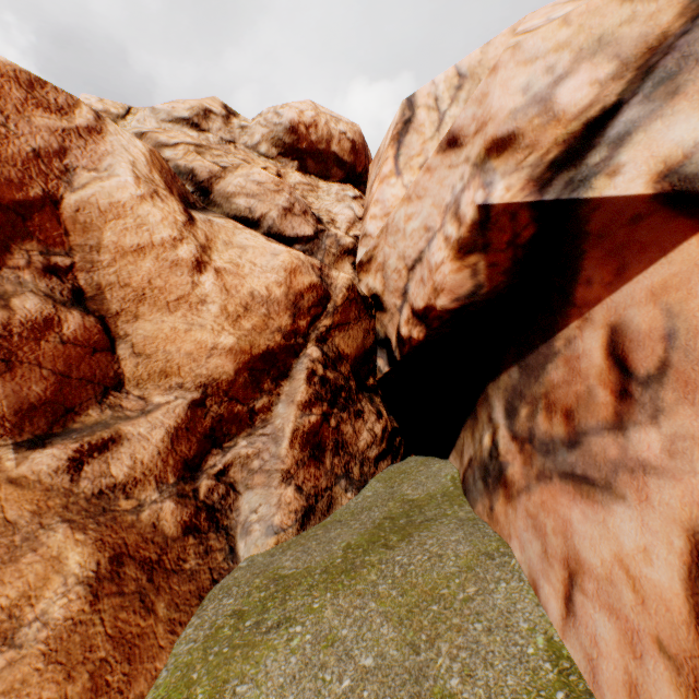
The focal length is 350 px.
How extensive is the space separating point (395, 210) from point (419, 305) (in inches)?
76.0

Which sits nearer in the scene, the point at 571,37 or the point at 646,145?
the point at 646,145

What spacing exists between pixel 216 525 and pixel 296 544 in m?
1.45

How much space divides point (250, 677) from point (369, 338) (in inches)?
242

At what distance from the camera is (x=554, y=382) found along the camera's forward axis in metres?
4.25

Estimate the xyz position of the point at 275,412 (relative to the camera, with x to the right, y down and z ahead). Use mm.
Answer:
(-1430, 1219, 6781)

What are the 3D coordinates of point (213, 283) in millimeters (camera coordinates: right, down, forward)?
(-2269, -1103, 5832)

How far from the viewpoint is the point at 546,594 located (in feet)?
12.7

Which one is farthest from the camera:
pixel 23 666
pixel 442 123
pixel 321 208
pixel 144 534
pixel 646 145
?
pixel 321 208

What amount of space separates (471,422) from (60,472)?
6.83 metres

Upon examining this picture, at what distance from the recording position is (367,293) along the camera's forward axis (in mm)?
8328

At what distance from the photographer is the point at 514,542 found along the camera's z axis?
186 inches

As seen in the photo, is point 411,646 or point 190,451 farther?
point 190,451

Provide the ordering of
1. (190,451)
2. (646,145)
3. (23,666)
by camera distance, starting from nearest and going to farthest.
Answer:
(646,145), (23,666), (190,451)

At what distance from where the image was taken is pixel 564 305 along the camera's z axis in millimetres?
4211

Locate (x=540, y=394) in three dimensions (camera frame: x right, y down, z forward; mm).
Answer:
(2482, 590, 4551)

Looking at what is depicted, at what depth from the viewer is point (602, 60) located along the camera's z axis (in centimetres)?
332

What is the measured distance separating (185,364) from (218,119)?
7329mm

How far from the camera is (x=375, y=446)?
868cm

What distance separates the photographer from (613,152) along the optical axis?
305cm

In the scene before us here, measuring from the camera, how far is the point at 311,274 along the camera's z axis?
21.9 ft

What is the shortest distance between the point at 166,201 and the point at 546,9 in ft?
21.3
